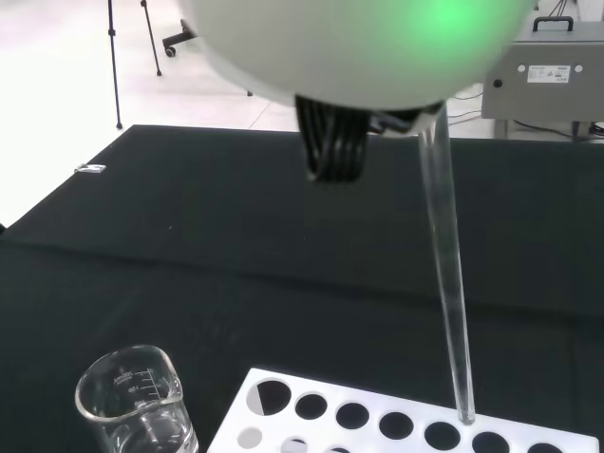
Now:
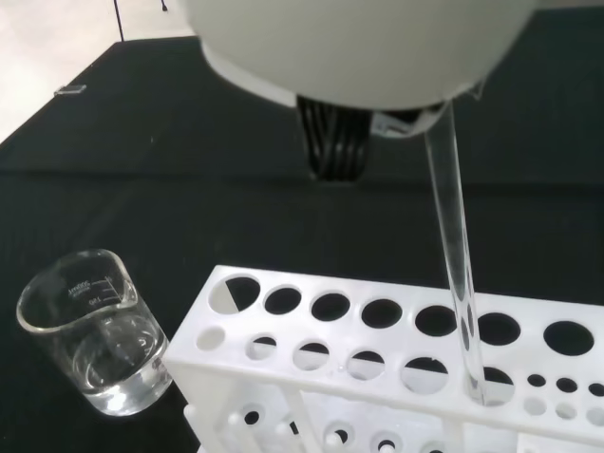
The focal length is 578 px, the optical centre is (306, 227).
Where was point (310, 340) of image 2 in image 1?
[336, 445]
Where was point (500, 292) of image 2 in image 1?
[485, 402]
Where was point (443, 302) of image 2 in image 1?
[447, 419]
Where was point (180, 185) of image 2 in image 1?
[198, 274]
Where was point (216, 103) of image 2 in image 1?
[229, 196]
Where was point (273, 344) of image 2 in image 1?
[305, 447]
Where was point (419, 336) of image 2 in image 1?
[429, 449]
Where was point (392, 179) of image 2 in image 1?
[390, 286]
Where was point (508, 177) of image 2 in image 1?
[491, 295]
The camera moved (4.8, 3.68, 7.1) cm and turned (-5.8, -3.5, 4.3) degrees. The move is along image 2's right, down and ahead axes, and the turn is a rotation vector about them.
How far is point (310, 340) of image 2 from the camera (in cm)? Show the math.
Match in image 1: (336, 445)
Lens distortion: small
Without the rotation = (336, 445) rotated by (5.8, 3.5, -4.3) degrees = (384, 377)
Disparity in x = 384 − 310 = 74 px
Pixels from centre = 384 − 306 = 78 px
Depth = (focal length × move right − pixels from centre × move ahead) / disparity = (578 × 4.8 − 78 × 7.1) / 74 = (2774.4 − 553.8) / 74 = 2220.6 / 74 = 30.0 cm
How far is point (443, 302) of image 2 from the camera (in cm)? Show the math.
Match in image 1: (447, 419)
Lens distortion: small
Without the rotation = (447, 419) rotated by (5.8, 3.5, -4.3) degrees = (492, 347)
Disparity in x = 492 − 443 = 49 px
Pixels from centre = 492 − 306 = 186 px
Depth = (focal length × move right − pixels from centre × move ahead) / disparity = (578 × 4.8 − 186 × 7.1) / 49 = (2774.4 − 1320.6) / 49 = 1453.8 / 49 = 29.7 cm
